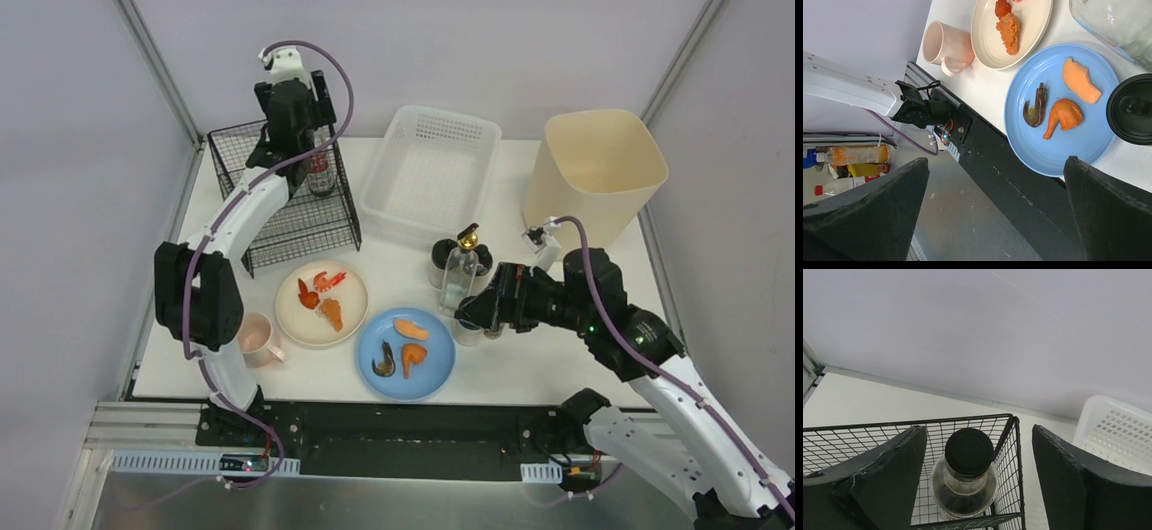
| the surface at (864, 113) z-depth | 31.8 inches. |
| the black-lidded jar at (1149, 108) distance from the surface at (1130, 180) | 5.7 inches. |
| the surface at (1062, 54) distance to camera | 13.9 inches. |
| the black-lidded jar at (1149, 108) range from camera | 7.1 inches. |
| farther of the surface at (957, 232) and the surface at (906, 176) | The surface at (957, 232). |
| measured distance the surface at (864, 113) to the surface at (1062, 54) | 26.8 inches. |
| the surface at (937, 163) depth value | 26.1 inches. |
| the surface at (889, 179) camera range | 4.1 inches. |
